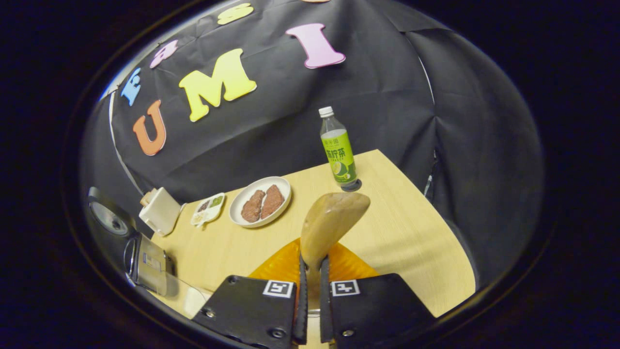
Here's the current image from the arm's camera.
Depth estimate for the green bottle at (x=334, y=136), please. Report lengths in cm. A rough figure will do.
31
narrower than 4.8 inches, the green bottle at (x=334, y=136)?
Yes
